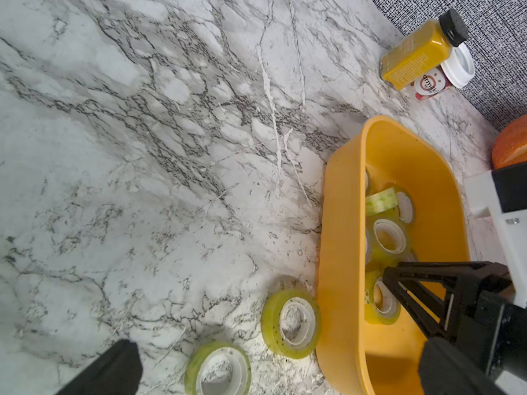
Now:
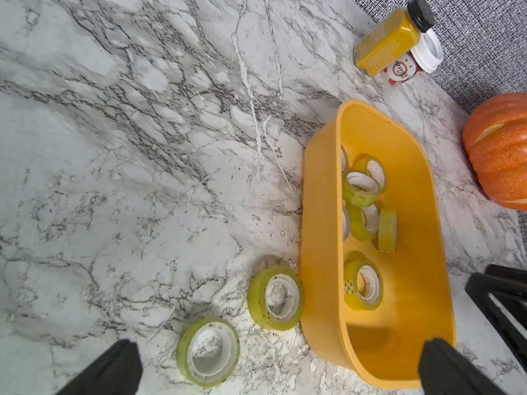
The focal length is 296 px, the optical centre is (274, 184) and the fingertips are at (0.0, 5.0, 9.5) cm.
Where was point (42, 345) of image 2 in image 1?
[49, 363]
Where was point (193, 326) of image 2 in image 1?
[204, 350]
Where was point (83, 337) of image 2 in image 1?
[91, 356]
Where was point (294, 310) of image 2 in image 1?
[309, 336]
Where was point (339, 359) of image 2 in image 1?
[355, 392]
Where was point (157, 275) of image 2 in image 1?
[169, 293]
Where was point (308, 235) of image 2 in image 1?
[326, 256]
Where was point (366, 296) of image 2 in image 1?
[387, 323]
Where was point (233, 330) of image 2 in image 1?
[245, 355]
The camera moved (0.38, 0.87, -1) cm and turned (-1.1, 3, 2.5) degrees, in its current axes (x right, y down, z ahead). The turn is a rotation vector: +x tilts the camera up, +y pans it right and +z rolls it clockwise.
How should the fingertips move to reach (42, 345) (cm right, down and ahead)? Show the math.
Match in image 1: (49, 363)
Lens distortion: small
With the camera's turn undone = (49, 363) rotated by (1.1, -3, -2.5) degrees = (35, 373)
Parallax in y = 373 - 345 = 28 px
Pixels from centre = 373 - 184 = 189 px
Depth = (focal length × move down - pixels from centre × move ahead) / parallax = (296 × 0.87 - 189 × (-1)) / 28 = (257.52 - (-189)) / 28 = 446.52 / 28 = 15.9 cm
Right of the camera ≈ -12.5 cm
Down from the camera ≈ 8.0 cm
Offset = (right, down, depth) - fingertips = (-12.5, 8.0, 15.9) - (0.0, 5.0, 9.5) = (-12.5, 3.0, 6.4) cm
If I closed now, would that point be between the fingertips? no
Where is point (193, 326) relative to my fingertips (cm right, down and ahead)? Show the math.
Match in image 1: (204, 350)
Lens distortion: small
With the camera's turn undone = (204, 350) rotated by (1.1, -3, -2.5) degrees = (196, 348)
Parallax in y = 348 - 326 = 22 px
Pixels from centre = 348 - 184 = 164 px
Depth = (focal length × move down - pixels from centre × move ahead) / parallax = (296 × 0.87 - 164 × (-1)) / 22 = (257.52 - (-164)) / 22 = 421.52 / 22 = 19.2 cm
Right of the camera ≈ -5.2 cm
Down from the camera ≈ 8.6 cm
Offset = (right, down, depth) - fingertips = (-5.2, 8.6, 19.2) - (0.0, 5.0, 9.5) = (-5.2, 3.6, 9.7) cm
If I closed now, would that point be between the fingertips? no
